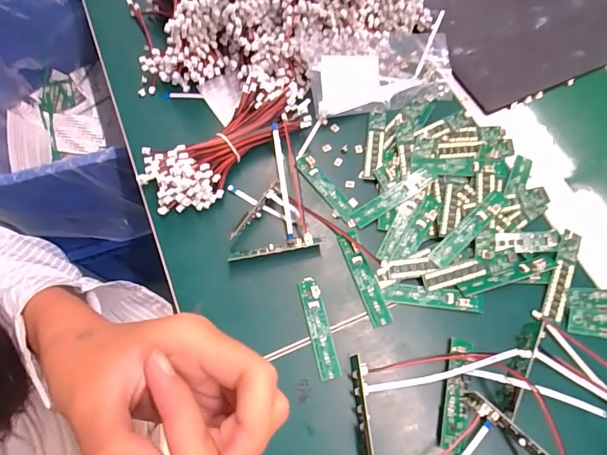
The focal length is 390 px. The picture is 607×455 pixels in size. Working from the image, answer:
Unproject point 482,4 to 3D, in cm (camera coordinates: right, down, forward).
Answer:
(21.6, -27.1, 47.5)

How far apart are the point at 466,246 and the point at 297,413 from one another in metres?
0.20

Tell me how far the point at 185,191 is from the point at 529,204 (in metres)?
0.32

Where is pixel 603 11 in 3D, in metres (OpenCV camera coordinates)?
(0.365, -0.263, 0.477)

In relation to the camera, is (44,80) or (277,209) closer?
(277,209)

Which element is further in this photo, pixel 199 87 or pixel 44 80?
pixel 44 80

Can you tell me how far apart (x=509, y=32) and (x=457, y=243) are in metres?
0.28

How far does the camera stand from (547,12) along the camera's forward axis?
1.554ft

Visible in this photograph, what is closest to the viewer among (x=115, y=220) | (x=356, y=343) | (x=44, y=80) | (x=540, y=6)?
(x=356, y=343)

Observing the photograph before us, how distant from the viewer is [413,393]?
1.038ft

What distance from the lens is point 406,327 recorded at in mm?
333

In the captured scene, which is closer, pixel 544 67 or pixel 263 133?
pixel 263 133

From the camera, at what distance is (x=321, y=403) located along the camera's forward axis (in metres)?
0.31

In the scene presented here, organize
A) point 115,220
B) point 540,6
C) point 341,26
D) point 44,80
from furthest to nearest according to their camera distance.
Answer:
point 44,80 → point 115,220 → point 540,6 → point 341,26

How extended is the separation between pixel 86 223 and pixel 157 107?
340 mm

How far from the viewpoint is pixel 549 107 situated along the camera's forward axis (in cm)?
42.6

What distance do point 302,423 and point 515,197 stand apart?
10.72 inches

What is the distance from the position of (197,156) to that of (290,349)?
189 millimetres

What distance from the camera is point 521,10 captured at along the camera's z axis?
18.53 inches

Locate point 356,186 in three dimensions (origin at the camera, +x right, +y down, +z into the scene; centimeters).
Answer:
(5.2, -4.0, 38.5)

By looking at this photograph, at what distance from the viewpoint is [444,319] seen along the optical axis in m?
0.33

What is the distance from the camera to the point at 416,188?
368 millimetres

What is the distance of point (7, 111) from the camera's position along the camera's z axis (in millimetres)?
682
